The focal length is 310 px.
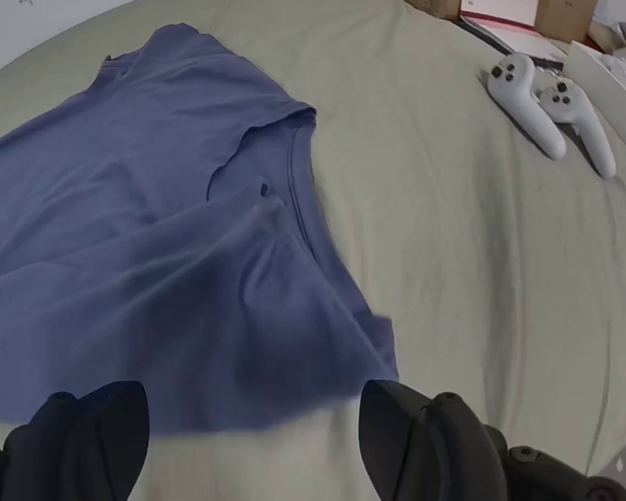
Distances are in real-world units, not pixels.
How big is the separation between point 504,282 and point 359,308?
10.3 cm

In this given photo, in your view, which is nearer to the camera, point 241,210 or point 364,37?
point 241,210

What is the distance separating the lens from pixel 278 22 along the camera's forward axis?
38.8 cm

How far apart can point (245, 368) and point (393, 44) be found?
407 millimetres

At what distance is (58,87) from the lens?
34.7cm

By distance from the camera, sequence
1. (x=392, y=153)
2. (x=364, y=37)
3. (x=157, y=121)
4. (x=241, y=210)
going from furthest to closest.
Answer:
(x=364, y=37) → (x=157, y=121) → (x=392, y=153) → (x=241, y=210)

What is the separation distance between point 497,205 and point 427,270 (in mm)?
90

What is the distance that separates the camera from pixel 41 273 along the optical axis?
175 mm

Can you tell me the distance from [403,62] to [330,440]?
0.374 m

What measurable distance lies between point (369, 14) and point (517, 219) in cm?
40.2

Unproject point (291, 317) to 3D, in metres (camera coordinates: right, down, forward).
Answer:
(-0.012, 0.037, 0.169)

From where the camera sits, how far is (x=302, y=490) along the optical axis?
127mm

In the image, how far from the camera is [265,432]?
14.2cm

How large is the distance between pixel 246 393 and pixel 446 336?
0.116 meters

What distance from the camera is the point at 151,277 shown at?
0.567 feet

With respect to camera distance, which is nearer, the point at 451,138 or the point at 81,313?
the point at 81,313

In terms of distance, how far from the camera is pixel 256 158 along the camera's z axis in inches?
9.22

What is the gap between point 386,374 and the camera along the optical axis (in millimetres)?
154

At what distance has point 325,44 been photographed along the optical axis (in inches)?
13.41

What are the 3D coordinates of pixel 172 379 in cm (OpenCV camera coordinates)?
(-7.5, 7.3, 15.1)

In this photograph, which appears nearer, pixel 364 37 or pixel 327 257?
pixel 327 257

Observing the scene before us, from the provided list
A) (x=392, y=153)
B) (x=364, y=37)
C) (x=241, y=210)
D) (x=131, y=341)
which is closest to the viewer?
(x=131, y=341)

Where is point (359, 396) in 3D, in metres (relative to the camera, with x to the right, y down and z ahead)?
(0.027, 0.075, 0.152)
